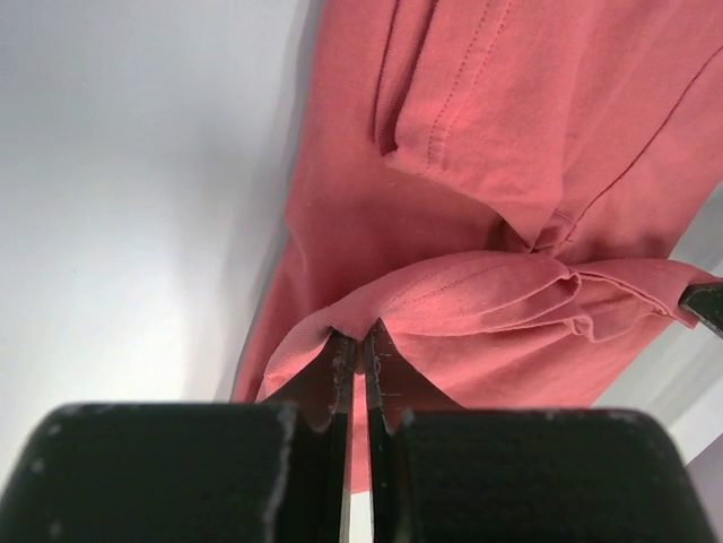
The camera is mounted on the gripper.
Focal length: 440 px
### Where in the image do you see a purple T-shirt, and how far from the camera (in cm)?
No purple T-shirt in view, so I can't say.

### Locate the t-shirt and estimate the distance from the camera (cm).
(475, 170), 16.4 centimeters

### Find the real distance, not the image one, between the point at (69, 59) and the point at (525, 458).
Roughly 14.0 centimeters.

